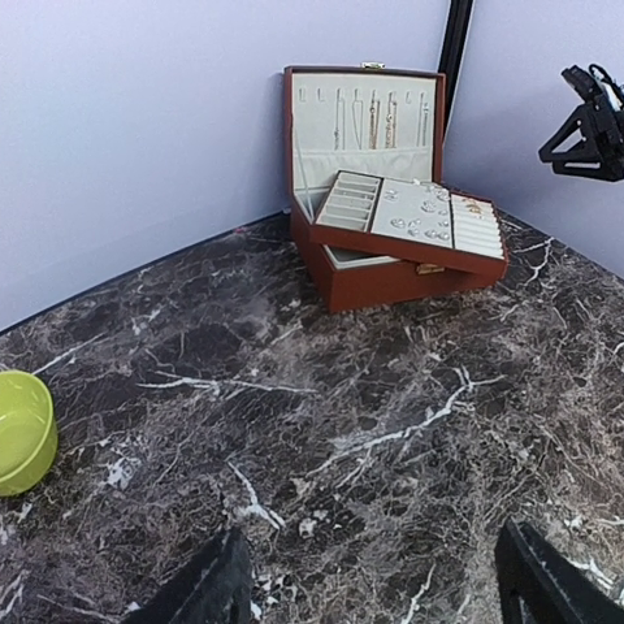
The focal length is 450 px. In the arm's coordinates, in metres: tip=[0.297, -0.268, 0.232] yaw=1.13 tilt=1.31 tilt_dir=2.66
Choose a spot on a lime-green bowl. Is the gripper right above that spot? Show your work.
Lime-green bowl: pixel (7, 419)
Going straight down, the gripper lands: below the image
Gap right in the image: about -0.299 m
Gap up in the image: about 0.135 m
Image right, in the arm's axes = (cos(yaw), sin(yaw)) = (cos(1.13), sin(1.13)) = (0.427, 0.904)
Image up, in the arm's axes = (-sin(yaw), cos(yaw)) = (-0.904, 0.427)
Move = gap right * image right + gap up * image up = -0.299 * (0.427, 0.904) + 0.135 * (-0.904, 0.427) = (-0.250, -0.213) m
Goal = tip + move = (0.297, -0.268) + (-0.250, -0.213) = (0.047, -0.481) m
Distance to move = sqrt((-0.250)^2 + (-0.213)^2) = 0.328 m
Lined up (within 0.02 m)? 0.328 >= 0.02, so no
